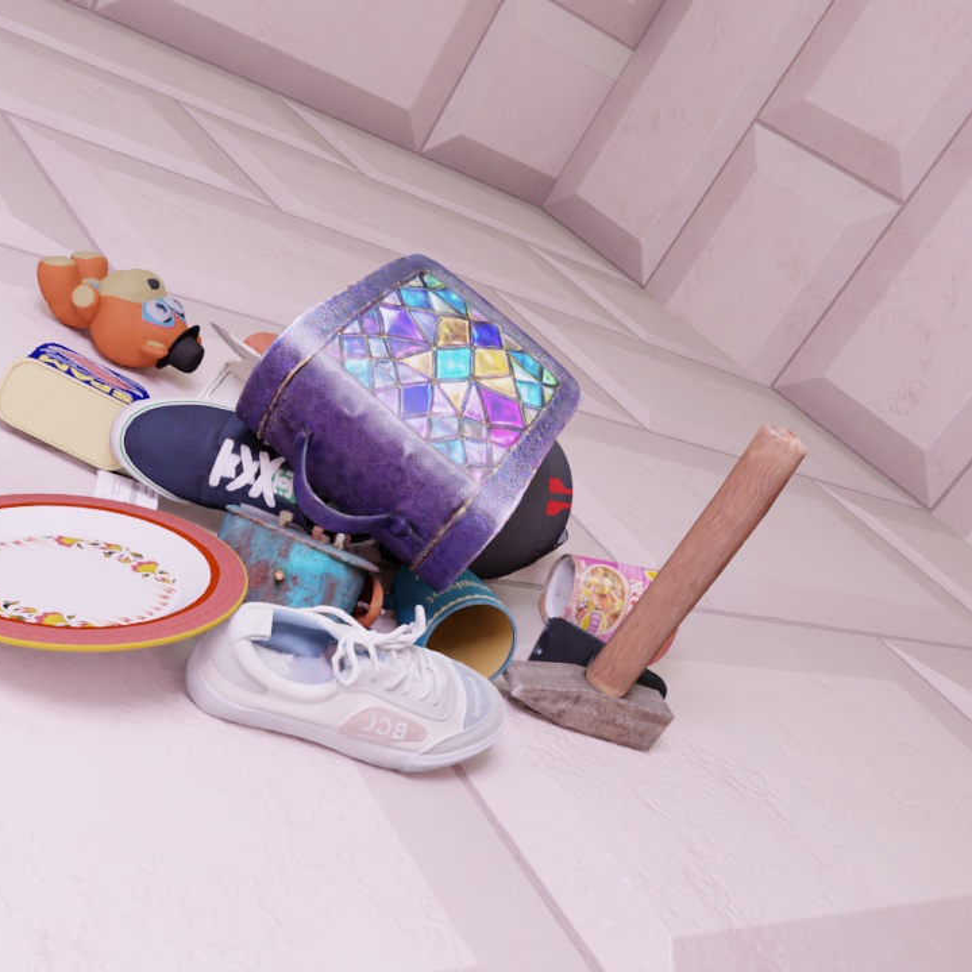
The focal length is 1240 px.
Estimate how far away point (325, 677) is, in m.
0.785
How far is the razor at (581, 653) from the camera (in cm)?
111.1
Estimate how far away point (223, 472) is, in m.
0.933
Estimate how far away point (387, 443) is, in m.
0.859
